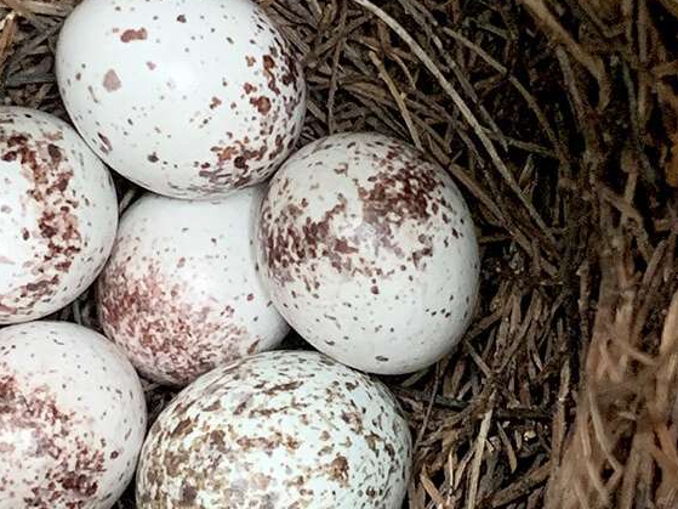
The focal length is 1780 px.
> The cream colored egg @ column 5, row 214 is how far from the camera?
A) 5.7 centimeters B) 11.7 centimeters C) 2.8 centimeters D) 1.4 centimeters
B) 11.7 centimeters
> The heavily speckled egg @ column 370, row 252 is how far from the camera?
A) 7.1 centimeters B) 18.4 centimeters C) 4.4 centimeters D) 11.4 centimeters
D) 11.4 centimeters
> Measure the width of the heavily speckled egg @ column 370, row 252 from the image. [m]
0.014 meters
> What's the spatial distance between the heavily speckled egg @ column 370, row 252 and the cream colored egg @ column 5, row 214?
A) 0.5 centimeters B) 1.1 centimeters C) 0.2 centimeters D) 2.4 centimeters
D) 2.4 centimeters
